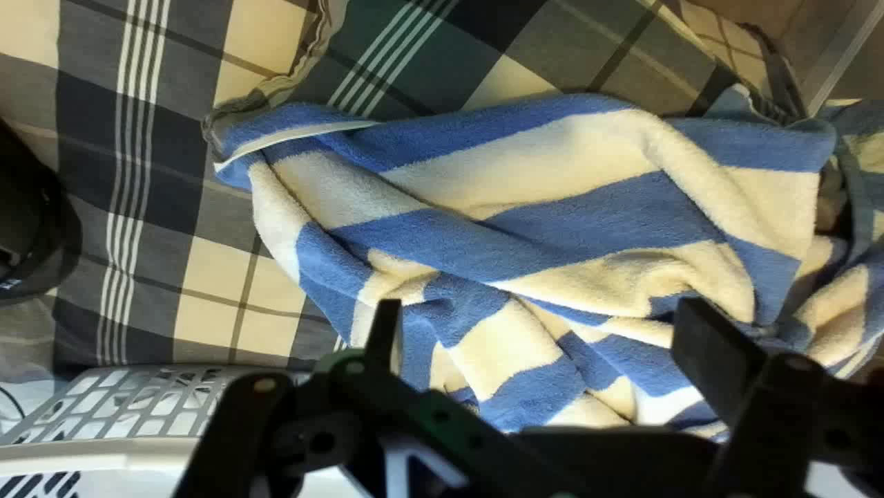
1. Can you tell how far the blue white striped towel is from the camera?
Approximately 16.0in.
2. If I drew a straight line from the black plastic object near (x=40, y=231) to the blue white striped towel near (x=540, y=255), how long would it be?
My estimate is 23.0in.
